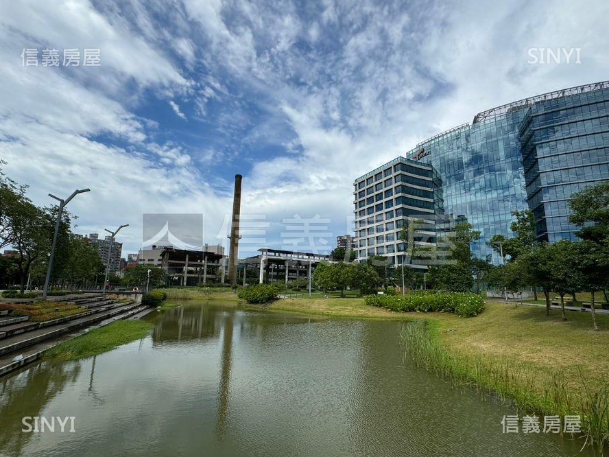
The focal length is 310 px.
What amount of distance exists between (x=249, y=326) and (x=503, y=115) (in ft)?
281

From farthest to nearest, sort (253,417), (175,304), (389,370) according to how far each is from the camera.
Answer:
(175,304), (389,370), (253,417)

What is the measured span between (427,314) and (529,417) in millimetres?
28320

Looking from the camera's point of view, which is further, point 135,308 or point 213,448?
point 135,308

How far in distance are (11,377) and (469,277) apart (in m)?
48.7

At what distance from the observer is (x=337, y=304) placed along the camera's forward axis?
148 ft

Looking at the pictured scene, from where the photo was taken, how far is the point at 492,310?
31123 mm

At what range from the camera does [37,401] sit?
9.31 meters

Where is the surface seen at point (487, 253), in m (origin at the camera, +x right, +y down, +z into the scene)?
(45.15, 6.49, 76.38)

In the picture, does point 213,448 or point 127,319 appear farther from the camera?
point 127,319

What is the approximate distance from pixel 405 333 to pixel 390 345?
367 cm

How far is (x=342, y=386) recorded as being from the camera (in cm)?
1207

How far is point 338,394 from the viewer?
11.1 metres

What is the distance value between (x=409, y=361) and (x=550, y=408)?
277 inches

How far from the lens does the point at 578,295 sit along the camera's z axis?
4612 centimetres

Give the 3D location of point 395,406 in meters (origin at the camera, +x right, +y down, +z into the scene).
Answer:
(3.08, 6.09, 10.23)

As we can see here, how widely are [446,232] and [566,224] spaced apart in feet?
75.3

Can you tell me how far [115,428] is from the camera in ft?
25.8

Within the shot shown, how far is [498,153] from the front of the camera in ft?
260

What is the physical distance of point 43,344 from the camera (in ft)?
51.3

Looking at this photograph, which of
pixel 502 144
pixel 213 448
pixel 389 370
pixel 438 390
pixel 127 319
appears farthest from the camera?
pixel 502 144

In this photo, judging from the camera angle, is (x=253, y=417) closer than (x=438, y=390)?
Yes

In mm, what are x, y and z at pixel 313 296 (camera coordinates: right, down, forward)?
(1741, 13494, 59151)
